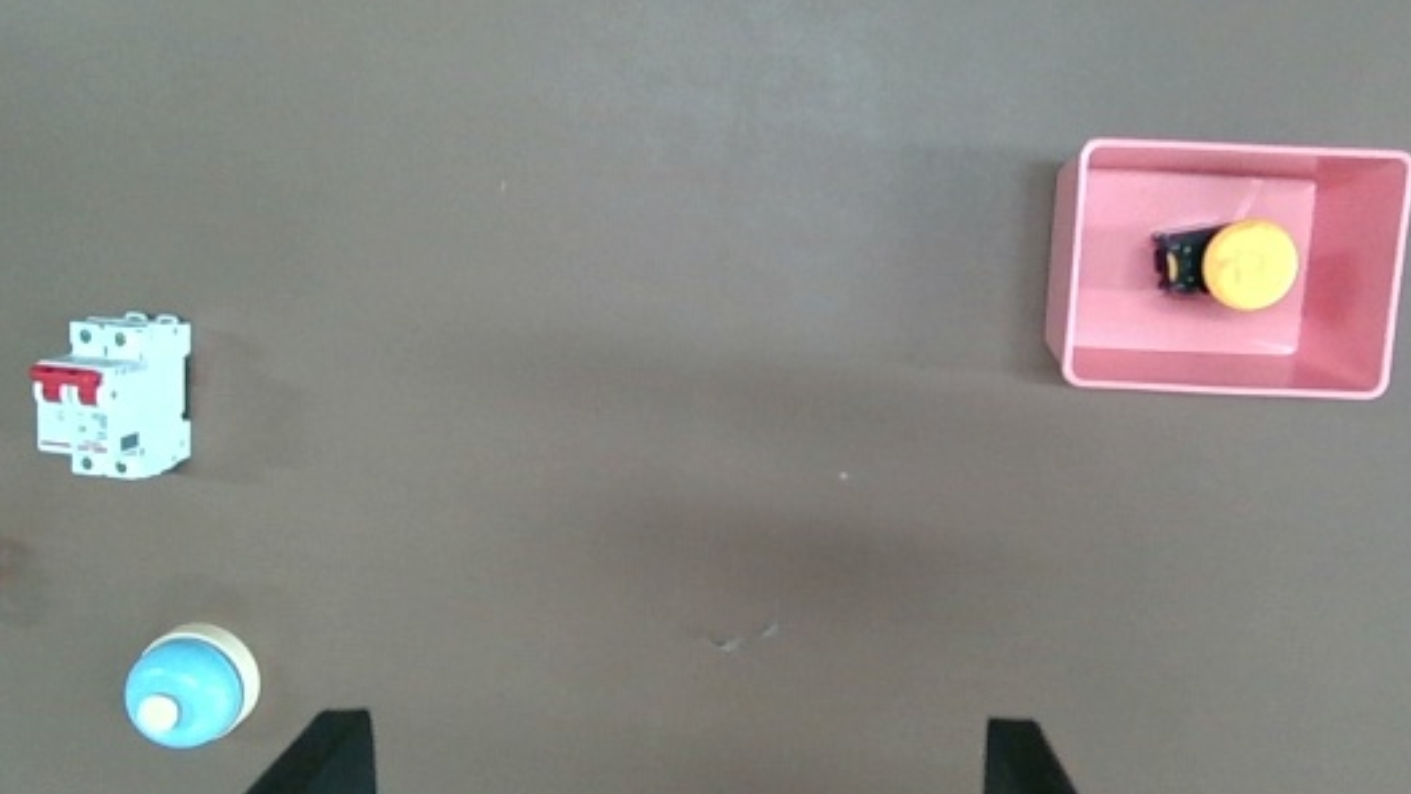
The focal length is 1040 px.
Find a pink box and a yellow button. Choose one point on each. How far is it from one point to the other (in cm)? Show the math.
Pink box: at (1117, 333), depth ≈ 52.6 cm
Yellow button: at (1248, 256), depth ≈ 43.9 cm
Offset across the image ≈ 4.0 cm
Depth offset = 52.6 − 43.9 = 8.7 cm
Distance = √(offset across the image² + depth offset²) = √(4.0² + 8.7²) = 9.6 cm
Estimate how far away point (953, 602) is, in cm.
55.3
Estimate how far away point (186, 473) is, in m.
0.56
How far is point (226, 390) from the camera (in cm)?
55.2
